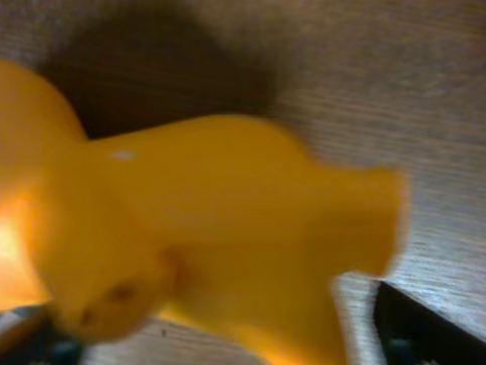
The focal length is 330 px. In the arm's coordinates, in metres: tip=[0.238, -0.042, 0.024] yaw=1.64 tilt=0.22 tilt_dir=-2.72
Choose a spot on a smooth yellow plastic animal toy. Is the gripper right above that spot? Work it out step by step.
Smooth yellow plastic animal toy: at (193, 233)
Going straight down, the gripper lands at: (231, 299)
Offset right in the image ≈ -0.007 m
Offset up in the image ≈ 0.026 m
Image right, in the arm's axes = (cos(yaw), sin(yaw)) = (cos(1.64), sin(1.64)) = (-0.069, 0.998)
Image up, in the arm's axes = (-sin(yaw), cos(yaw)) = (-0.998, -0.069)
Move = offset right × image right + offset up × image up = -0.007 × (-0.069, 0.998) + 0.026 × (-0.998, -0.069) = (-0.025, -0.009) m
Target = tip + move = (0.238, -0.042) + (-0.025, -0.009) = (0.213, -0.051) m
Distance to move = √((-0.025)² + (-0.009)²) = 0.027 m
Lined up (within 0.02 m)? 0.027 ≥ 0.02, so no
